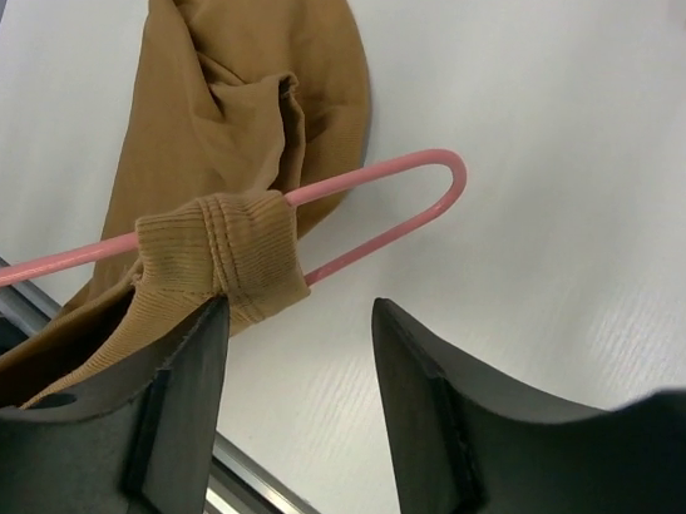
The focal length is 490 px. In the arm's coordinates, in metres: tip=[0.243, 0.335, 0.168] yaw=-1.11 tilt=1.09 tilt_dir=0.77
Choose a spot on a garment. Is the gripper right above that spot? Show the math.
Garment: pixel (251, 94)
Spot straight below the gripper: (438, 311)
Gap right in the picture ≈ -0.115 m
Gap up in the picture ≈ 0.148 m
Picture right, in the arm's axes = (cos(yaw), sin(yaw)) = (cos(-1.11), sin(-1.11)) = (0.445, -0.896)
Picture up, in the arm's axes = (-sin(yaw), cos(yaw)) = (0.896, 0.445)
Move = gap right · picture right + gap up · picture up = -0.115 · (0.445, -0.896) + 0.148 · (0.896, 0.445) = (0.081, 0.169) m
New position = tip + move = (0.243, 0.335) + (0.081, 0.169) = (0.324, 0.504) m
Distance to move = √(0.081² + 0.169²) = 0.187 m
Lined up (within 0.02 m)? 0.187 ≥ 0.02, so no
